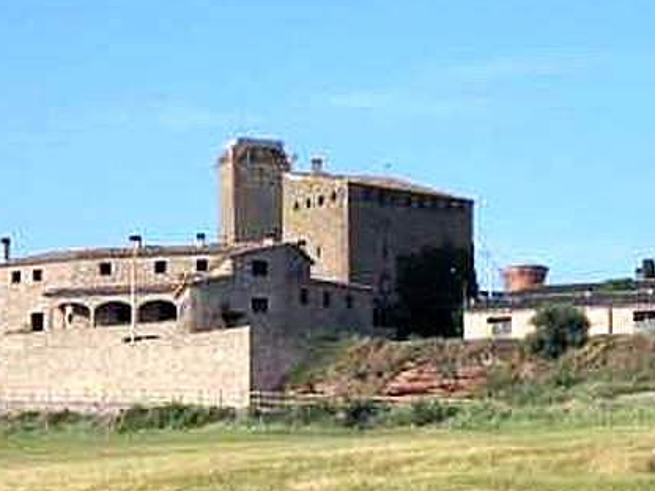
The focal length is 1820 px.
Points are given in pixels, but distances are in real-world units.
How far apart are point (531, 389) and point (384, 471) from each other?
38.9 meters

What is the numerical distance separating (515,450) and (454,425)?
73.3ft

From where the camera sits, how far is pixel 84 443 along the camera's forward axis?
63596mm

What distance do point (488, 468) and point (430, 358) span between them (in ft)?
159

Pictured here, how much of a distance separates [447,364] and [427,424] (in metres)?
18.4

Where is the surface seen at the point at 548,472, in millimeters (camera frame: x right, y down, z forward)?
(3664, 3776, 30291)

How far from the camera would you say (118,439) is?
213 ft

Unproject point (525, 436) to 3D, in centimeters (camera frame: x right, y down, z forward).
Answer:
(490, 475, 4530)

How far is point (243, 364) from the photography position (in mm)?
79399

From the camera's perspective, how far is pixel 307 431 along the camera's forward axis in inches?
2404

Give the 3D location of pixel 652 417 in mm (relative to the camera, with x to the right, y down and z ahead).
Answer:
(9067, 4820, 51173)

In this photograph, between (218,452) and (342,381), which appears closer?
(218,452)

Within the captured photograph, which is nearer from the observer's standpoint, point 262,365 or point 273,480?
point 273,480

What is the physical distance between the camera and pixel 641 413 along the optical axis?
54217mm

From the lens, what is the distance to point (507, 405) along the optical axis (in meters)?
64.2

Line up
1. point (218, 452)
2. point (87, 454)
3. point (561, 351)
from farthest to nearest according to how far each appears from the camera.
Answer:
1. point (561, 351)
2. point (87, 454)
3. point (218, 452)

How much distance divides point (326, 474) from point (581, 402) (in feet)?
107

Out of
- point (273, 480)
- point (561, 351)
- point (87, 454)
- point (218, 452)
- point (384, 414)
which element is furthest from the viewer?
point (561, 351)

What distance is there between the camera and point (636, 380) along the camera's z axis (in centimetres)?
7094

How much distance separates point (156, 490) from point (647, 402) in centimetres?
3368

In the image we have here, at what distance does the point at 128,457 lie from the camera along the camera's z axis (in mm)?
46306

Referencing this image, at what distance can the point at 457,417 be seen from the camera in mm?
60647
